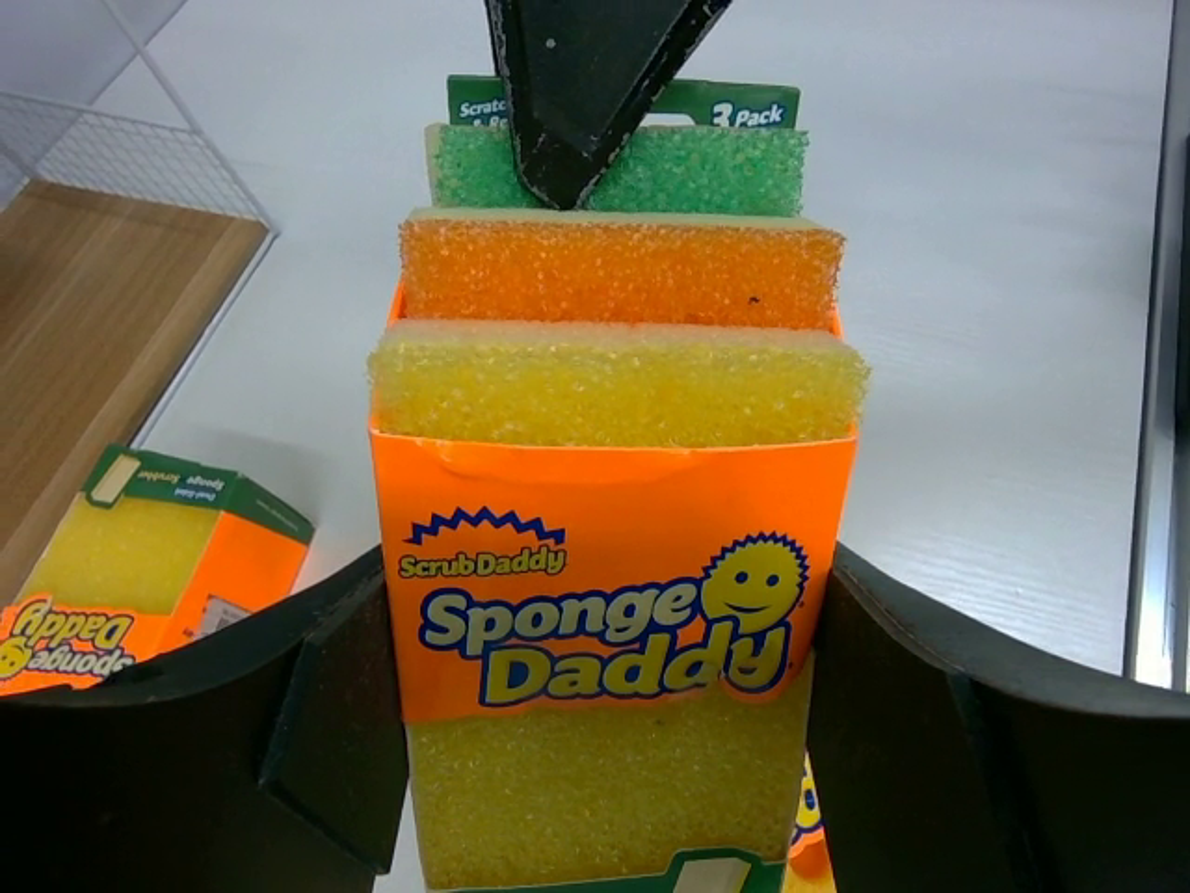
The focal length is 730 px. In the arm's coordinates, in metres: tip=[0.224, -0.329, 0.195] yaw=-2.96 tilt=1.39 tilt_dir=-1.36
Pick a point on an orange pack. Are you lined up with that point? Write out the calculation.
Orange pack: at (140, 570)
Where the gripper would land if lowered straight down: (609, 541)
Offset right in the picture ≈ -0.200 m
Offset up in the picture ≈ 0.039 m (as if seen from straight overhead; perspective puts the point's pixel below the landing spot)
Picture right, in the arm's axes = (cos(yaw), sin(yaw)) = (cos(-2.96), sin(-2.96)) = (-0.984, -0.181)
Picture up, in the arm's axes = (-sin(yaw), cos(yaw)) = (0.181, -0.984)
Move = offset right × picture right + offset up × picture up = -0.200 × (-0.984, -0.181) + 0.039 × (0.181, -0.984) = (0.204, -0.002) m
New position = tip + move = (0.224, -0.329) + (0.204, -0.002) = (0.428, -0.331) m
Length of the move = √(0.204² + (-0.002)²) = 0.204 m
Lined up (within 0.02 m)? 0.204 ≥ 0.02, so no
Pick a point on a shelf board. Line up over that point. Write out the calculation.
Shelf board: at (93, 317)
Where the gripper would land if lowered straight down: (609, 541)
Offset right in the picture ≈ -0.325 m
Offset up in the picture ≈ 0.213 m
Picture right, in the arm's axes = (cos(yaw), sin(yaw)) = (cos(-2.96), sin(-2.96)) = (-0.984, -0.181)
Picture up, in the arm's axes = (-sin(yaw), cos(yaw)) = (0.181, -0.984)
Move = offset right × picture right + offset up × picture up = -0.325 × (-0.984, -0.181) + 0.213 × (0.181, -0.984) = (0.358, -0.151) m
New position = tip + move = (0.224, -0.329) + (0.358, -0.151) = (0.582, -0.480) m
Length of the move = √(0.358² + (-0.151)²) = 0.389 m
Lined up before moving (within 0.02 m)? 0.389 ≥ 0.02, so no
